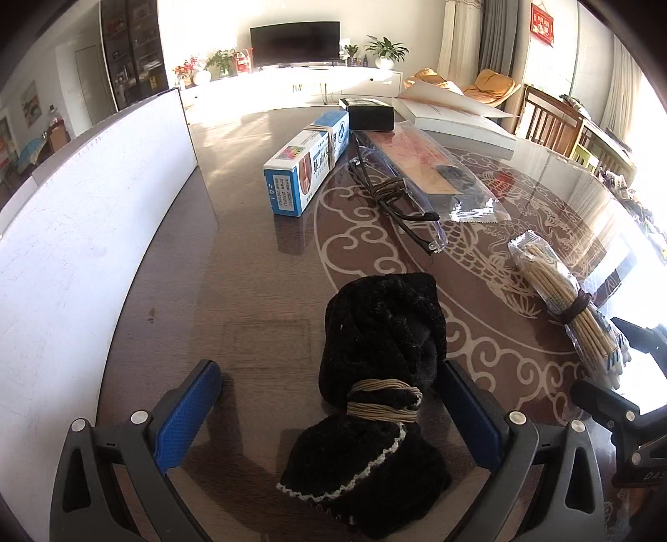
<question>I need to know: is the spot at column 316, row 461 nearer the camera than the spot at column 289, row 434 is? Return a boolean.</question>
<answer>True</answer>
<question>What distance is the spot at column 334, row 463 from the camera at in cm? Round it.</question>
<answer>About 6 cm</answer>
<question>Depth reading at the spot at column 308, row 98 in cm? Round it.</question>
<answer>About 200 cm</answer>
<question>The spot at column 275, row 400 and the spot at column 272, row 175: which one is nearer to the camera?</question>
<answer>The spot at column 275, row 400</answer>
